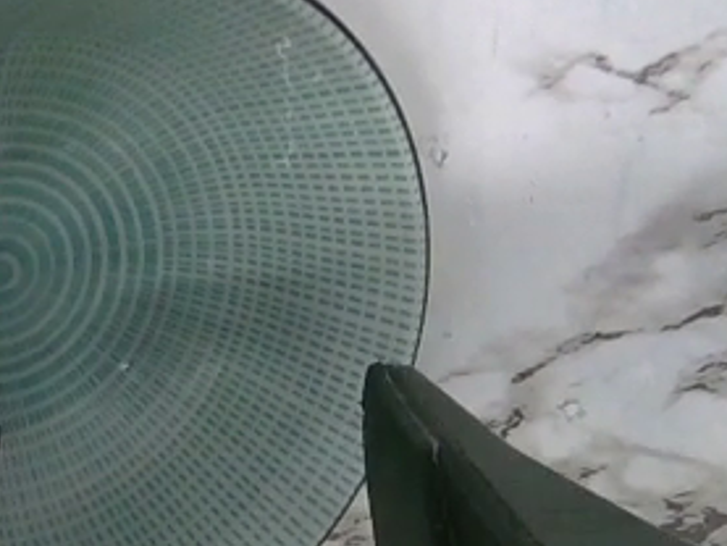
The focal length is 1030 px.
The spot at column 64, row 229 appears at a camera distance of 16.0 centimeters.
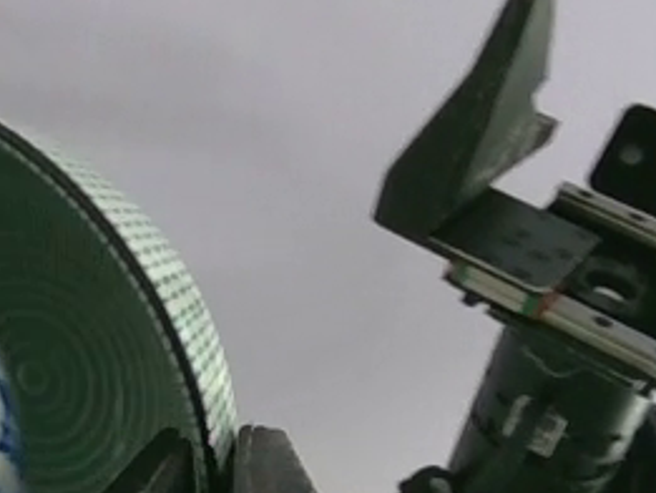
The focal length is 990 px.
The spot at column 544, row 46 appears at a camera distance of 29.2 centimeters.
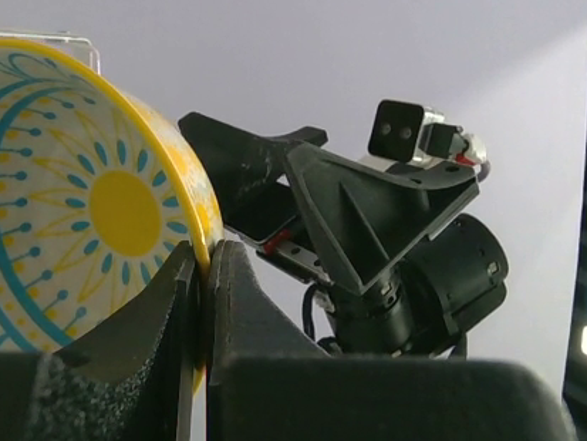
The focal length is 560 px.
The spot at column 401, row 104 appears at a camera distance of 38.8 centimeters.
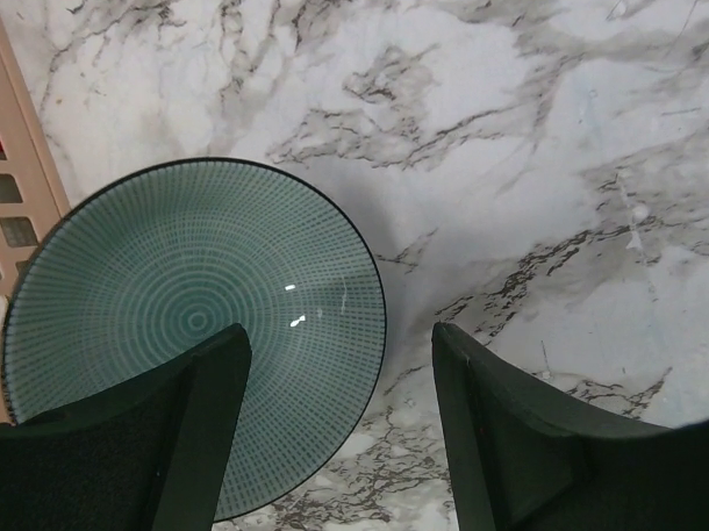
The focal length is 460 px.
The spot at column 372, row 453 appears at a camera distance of 19.0 centimeters.
